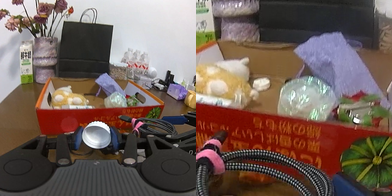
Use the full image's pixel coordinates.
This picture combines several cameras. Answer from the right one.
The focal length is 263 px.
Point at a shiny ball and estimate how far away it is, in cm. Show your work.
Position in the image: (305, 96)
Opposite edges: (280, 92), (337, 102)
Span in pixels = √((337 - 280)² + (102 - 92)²) = 58 px
Actual span ≈ 6.4 cm
Distance = focal length × actual span / span in pixels = 263 × 6.4 / 58 = 29.0 cm
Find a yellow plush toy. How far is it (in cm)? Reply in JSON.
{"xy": [221, 79], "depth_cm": 34.2}
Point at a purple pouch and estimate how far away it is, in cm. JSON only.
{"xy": [333, 63], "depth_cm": 33.4}
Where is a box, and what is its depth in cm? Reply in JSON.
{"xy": [295, 141], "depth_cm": 22.1}
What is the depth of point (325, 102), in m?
0.28
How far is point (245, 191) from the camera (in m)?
0.24
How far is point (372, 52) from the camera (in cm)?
36.9
